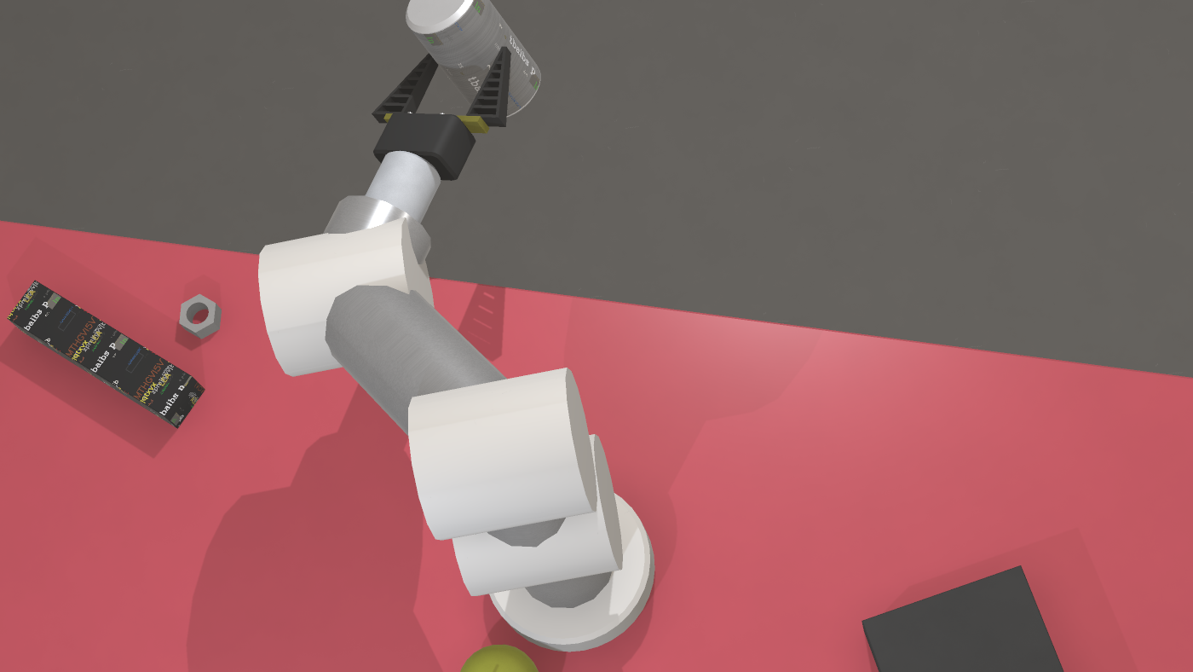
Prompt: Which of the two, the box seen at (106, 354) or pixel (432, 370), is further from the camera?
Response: The box seen at (106, 354), I'd say.

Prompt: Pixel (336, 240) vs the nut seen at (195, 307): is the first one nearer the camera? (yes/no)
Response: Yes.

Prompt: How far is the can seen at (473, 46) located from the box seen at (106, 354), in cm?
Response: About 44cm, straight-line.

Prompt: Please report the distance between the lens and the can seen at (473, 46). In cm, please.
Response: The camera is 178cm from the can seen at (473, 46).

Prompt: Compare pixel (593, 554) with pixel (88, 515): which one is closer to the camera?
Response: It's pixel (593, 554).

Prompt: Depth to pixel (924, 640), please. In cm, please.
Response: The camera is 171cm from pixel (924, 640).

